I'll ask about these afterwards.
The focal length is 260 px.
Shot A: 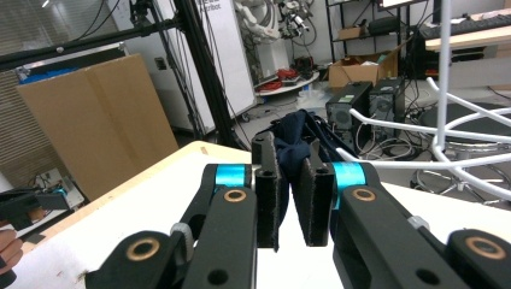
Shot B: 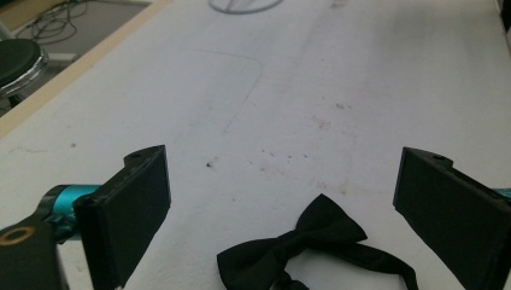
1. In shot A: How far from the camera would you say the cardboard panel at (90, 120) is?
1.7 metres
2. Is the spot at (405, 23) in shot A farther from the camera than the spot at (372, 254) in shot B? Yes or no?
Yes
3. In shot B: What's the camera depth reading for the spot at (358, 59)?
0.3 metres
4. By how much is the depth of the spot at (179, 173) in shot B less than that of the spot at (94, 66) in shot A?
1.4 metres
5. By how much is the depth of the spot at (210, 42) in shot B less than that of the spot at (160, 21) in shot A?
0.9 metres
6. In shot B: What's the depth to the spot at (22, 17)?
2.0 metres
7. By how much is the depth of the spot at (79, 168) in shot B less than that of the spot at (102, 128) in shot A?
1.5 metres
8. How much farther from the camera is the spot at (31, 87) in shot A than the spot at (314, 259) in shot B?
1.3 metres
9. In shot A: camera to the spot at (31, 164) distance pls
2.2 metres
